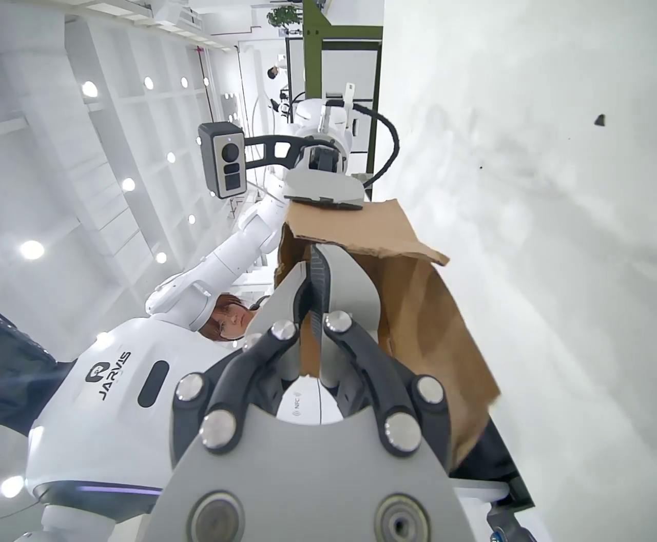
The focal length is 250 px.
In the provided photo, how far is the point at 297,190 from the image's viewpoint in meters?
0.169

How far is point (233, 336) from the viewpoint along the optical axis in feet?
2.635

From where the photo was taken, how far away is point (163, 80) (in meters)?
4.437

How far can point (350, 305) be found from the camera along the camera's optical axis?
9.2 centimetres

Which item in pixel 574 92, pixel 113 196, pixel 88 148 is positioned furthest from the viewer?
pixel 113 196

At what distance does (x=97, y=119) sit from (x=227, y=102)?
2.961 metres

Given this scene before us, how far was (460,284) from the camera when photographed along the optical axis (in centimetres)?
32.4

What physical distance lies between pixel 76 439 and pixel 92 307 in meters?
4.757

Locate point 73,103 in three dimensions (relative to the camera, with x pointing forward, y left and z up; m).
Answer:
(3.125, 3.591, 2.234)

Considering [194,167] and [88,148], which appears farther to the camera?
[194,167]

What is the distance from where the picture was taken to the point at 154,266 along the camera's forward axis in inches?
179.42

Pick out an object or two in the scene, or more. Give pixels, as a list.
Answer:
- carton [426, 328]

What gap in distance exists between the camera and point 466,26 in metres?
0.245

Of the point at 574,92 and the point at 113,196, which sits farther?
the point at 113,196

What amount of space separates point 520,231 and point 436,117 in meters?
0.210

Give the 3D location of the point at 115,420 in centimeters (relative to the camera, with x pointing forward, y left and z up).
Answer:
(28.9, 26.8, -20.7)

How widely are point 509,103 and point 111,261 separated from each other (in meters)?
5.127

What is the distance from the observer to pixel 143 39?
389.3 cm
